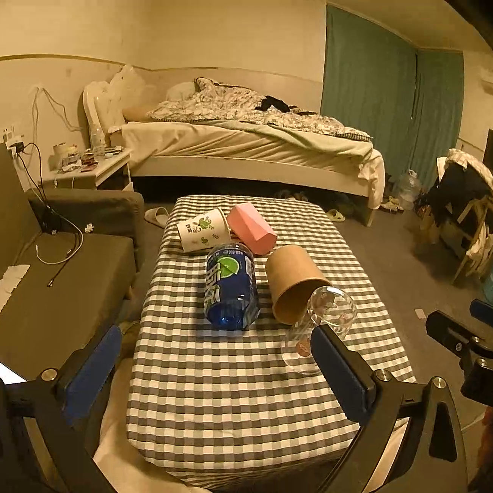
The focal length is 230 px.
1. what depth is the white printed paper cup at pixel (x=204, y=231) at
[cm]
37.9cm
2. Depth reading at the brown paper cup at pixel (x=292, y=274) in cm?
27.2cm
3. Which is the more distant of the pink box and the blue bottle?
The pink box
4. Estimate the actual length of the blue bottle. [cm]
11.6cm
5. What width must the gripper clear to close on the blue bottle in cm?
6.3cm
